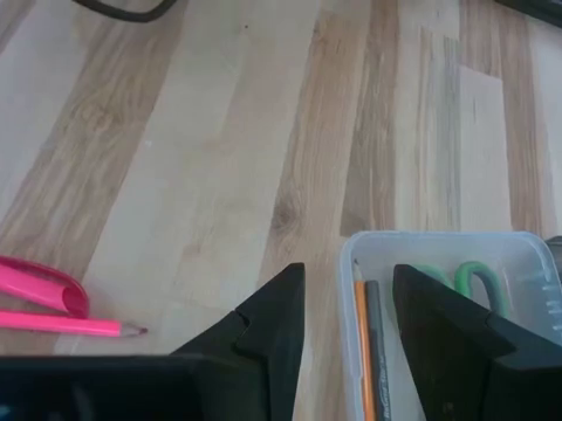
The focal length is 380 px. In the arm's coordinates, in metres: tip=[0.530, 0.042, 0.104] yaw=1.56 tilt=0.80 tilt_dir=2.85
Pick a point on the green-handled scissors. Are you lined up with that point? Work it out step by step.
Green-handled scissors: pixel (471, 268)
Where the gripper would land, going straight down: (276, 324)
Gap right in the image ≈ 0.119 m
Gap up in the image ≈ 0.037 m
Image right, in the arm's axes = (cos(yaw), sin(yaw)) = (cos(1.56), sin(1.56)) = (0.011, 1.000)
Image up, in the arm's axes = (-sin(yaw), cos(yaw)) = (-1.000, 0.011)
Move = gap right · image right + gap up · image up = 0.119 · (0.011, 1.000) + 0.037 · (-1.000, 0.011) = (-0.036, 0.119) m
Target = tip + move = (0.530, 0.042) + (-0.036, 0.119) = (0.494, 0.161) m
Length of the move = √((-0.036)² + 0.119²) = 0.124 m
Lined up (within 0.02 m)? 0.124 ≥ 0.02, so no
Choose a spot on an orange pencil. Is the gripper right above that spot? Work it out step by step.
Orange pencil: pixel (367, 380)
Where the gripper would land, going straight down: (276, 324)
Gap right in the image ≈ 0.049 m
Gap up in the image ≈ -0.027 m
Image right, in the arm's axes = (cos(yaw), sin(yaw)) = (cos(1.56), sin(1.56)) = (0.011, 1.000)
Image up, in the arm's axes = (-sin(yaw), cos(yaw)) = (-1.000, 0.011)
Move = gap right · image right + gap up · image up = 0.049 · (0.011, 1.000) + (-0.027) · (-1.000, 0.011) = (0.028, 0.049) m
Target = tip + move = (0.530, 0.042) + (0.028, 0.049) = (0.558, 0.091) m
Length of the move = √(0.028² + 0.049²) = 0.056 m
Lined up (within 0.02 m)? 0.056 ≥ 0.02, so no
